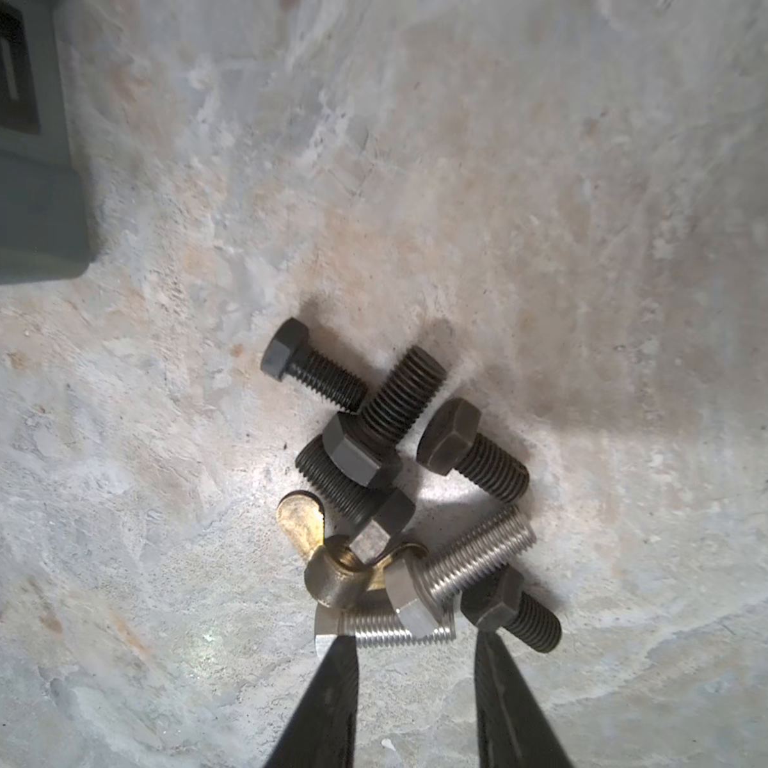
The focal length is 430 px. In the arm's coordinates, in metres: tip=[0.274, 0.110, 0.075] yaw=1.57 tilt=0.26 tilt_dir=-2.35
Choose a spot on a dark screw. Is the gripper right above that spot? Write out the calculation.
Dark screw: pixel (452, 446)
Where the gripper would land: (444, 511)
Gap right in the picture ≈ 0.004 m
Gap up in the picture ≈ 0.031 m
Picture right, in the arm's axes = (cos(yaw), sin(yaw)) = (cos(1.57), sin(1.57)) = (0.001, 1.000)
Picture up, in the arm's axes = (-sin(yaw), cos(yaw)) = (-1.000, 0.001)
Move = gap right · picture right + gap up · picture up = 0.004 · (0.001, 1.000) + 0.031 · (-1.000, 0.001) = (-0.031, 0.004) m
Target = tip + move = (0.274, 0.110) + (-0.031, 0.004) = (0.243, 0.114) m
Length of the move = √((-0.031)² + 0.004²) = 0.031 m
Lined up (within 0.02 m)? 0.031 ≥ 0.02, so no
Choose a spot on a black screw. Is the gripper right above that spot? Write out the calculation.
Black screw: pixel (498, 606)
Where the gripper would land: (444, 511)
Gap right in the picture ≈ 0.020 m
Gap up in the picture ≈ -0.018 m
Picture right, in the arm's axes = (cos(yaw), sin(yaw)) = (cos(1.57), sin(1.57)) = (0.001, 1.000)
Picture up, in the arm's axes = (-sin(yaw), cos(yaw)) = (-1.000, 0.001)
Move = gap right · picture right + gap up · picture up = 0.020 · (0.001, 1.000) + (-0.018) · (-1.000, 0.001) = (0.018, 0.020) m
Target = tip + move = (0.274, 0.110) + (0.018, 0.020) = (0.292, 0.130) m
Length of the move = √(0.018² + 0.020²) = 0.027 m
Lined up (within 0.02 m)? 0.027 ≥ 0.02, so no
